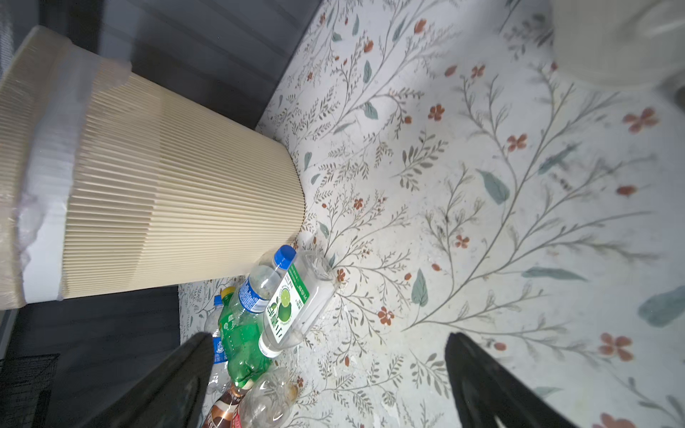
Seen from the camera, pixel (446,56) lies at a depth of 9.7 inches.
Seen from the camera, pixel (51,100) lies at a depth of 7.7 inches.
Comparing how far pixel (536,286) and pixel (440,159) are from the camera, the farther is pixel (440,159).
